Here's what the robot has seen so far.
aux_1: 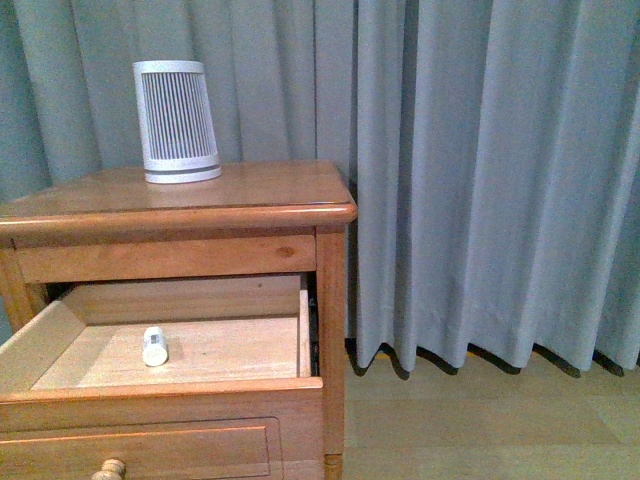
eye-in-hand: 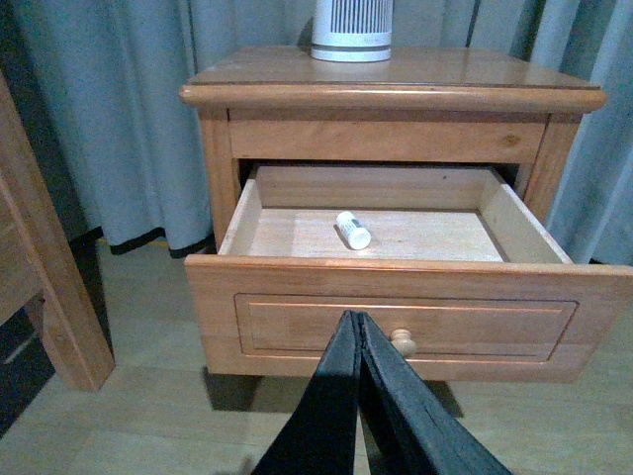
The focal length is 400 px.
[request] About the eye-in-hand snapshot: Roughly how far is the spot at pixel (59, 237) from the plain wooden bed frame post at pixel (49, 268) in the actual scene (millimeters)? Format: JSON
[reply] {"value_mm": 45}
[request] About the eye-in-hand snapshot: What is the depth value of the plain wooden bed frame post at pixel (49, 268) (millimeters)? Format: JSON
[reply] {"value_mm": 545}
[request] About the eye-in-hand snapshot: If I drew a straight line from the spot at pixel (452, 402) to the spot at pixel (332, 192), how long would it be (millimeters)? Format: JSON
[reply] {"value_mm": 404}
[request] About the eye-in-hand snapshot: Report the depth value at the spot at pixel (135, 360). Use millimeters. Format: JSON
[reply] {"value_mm": 731}
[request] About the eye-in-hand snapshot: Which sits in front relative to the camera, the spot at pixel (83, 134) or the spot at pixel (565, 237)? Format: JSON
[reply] {"value": "spot at pixel (83, 134)"}
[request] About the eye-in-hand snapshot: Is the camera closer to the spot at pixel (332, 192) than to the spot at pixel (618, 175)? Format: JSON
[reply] {"value": true}
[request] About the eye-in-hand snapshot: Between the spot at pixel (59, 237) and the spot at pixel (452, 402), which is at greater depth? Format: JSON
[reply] {"value": "spot at pixel (452, 402)"}
